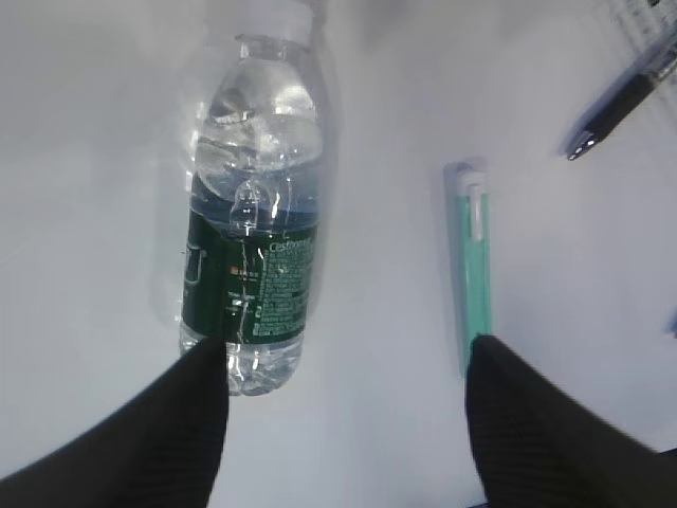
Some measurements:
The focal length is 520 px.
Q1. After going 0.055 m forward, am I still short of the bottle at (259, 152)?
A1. yes

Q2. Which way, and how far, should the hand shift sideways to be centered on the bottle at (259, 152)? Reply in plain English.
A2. Compared with the fingertips, the bottle at (259, 152) sits off to the side by 0.037 m left.

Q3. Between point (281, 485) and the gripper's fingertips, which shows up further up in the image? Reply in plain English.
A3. The gripper's fingertips are further up in the image.

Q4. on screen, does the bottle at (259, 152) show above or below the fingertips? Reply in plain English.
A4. In the image, the bottle at (259, 152) is above the fingertips.

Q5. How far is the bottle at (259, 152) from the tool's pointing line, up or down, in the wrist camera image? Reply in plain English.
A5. On the wrist cam picture, the bottle at (259, 152) is away from where the fingers aim, vertically, by 0.027 m up.

